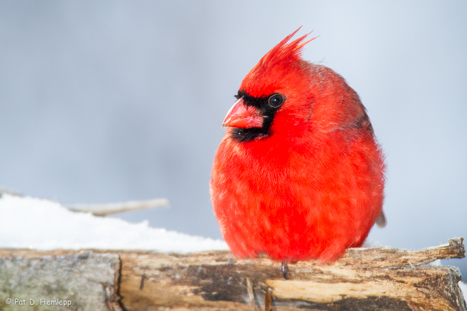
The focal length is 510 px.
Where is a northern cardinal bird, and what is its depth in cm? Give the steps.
Location: (296, 163)
Opposite edges: (284, 276), (295, 31)
Apparent size = √((295 - 284)² + (276 - 31)²) = 245 px
Physical size ≈ 14.5 cm
Distance = focal length × physical size / apparent size = 510 × 14.5 / 245 = 30.2 cm
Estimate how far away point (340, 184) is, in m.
0.288
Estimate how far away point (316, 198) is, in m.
0.286
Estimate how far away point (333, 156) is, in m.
0.292
